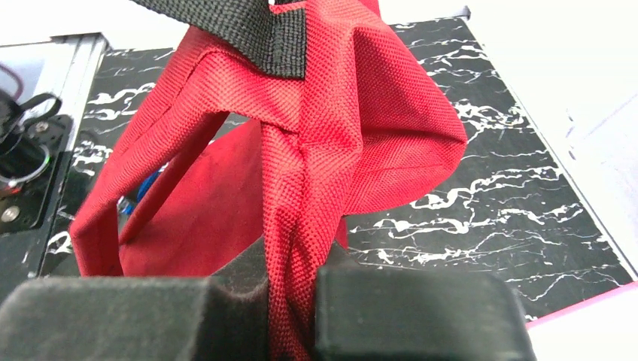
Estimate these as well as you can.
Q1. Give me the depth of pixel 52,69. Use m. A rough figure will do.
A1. 0.58 m.

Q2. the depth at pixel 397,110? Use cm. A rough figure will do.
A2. 12 cm.

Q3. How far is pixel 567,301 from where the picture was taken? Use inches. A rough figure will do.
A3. 15 in.

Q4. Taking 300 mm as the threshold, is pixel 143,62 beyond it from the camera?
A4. Yes.

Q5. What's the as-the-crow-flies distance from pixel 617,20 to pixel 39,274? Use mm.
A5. 767 mm.

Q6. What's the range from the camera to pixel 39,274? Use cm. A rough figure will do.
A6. 39 cm.

